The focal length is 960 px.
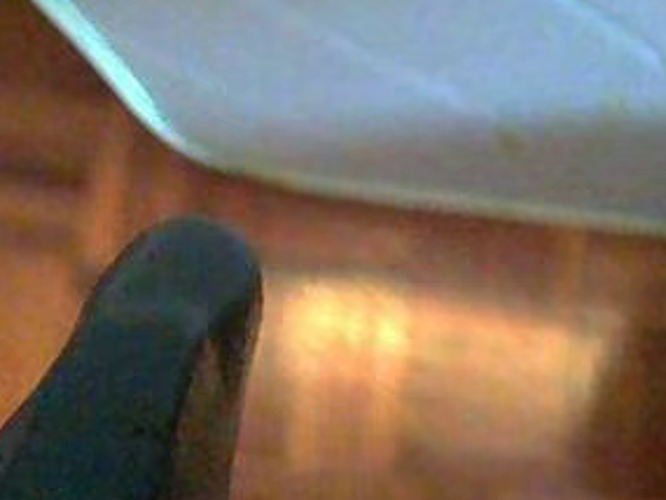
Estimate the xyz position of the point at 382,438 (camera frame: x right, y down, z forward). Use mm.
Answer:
(35, 131, 659)

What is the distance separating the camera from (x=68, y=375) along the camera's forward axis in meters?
0.07

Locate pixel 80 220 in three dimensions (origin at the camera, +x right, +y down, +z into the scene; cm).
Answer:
(-18.2, -2.1, 70.1)

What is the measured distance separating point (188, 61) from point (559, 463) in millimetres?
389

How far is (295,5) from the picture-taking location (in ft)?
1.12

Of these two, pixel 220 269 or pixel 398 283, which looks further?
pixel 398 283

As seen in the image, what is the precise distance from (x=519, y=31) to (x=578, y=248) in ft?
1.14

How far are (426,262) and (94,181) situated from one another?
0.25 meters

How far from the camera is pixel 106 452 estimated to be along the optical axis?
6.5 centimetres

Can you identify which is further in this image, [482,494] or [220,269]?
[482,494]

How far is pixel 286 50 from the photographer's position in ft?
1.29

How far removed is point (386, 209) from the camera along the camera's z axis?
677mm

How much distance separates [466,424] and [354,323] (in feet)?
0.34

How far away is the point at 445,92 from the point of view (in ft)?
1.39

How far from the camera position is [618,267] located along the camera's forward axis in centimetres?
65.6

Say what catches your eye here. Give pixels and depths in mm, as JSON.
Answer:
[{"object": "floor", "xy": [1, 342], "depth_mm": 697}]

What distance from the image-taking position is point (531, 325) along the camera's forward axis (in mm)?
658

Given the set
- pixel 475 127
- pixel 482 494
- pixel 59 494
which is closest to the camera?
pixel 59 494
